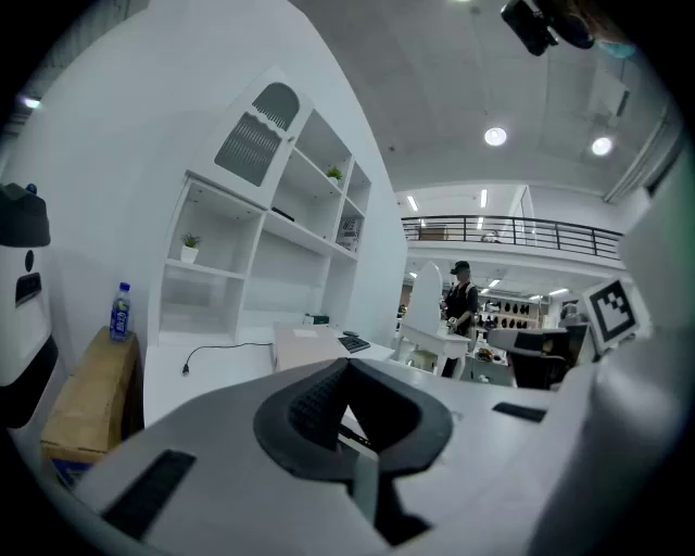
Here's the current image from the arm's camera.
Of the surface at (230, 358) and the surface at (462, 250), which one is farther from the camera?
surface at (462, 250)
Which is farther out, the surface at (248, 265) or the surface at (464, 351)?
surface at (464, 351)
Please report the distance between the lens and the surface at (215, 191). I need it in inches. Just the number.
15.3
